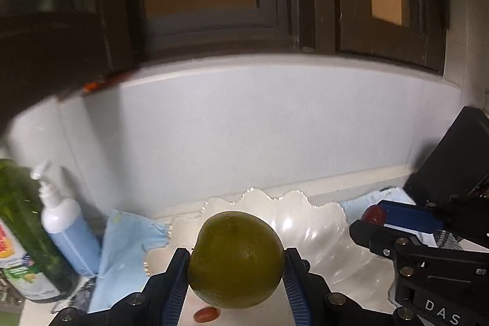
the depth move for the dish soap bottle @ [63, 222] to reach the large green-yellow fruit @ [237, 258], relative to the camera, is closer
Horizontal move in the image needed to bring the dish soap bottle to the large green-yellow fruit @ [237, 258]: right.
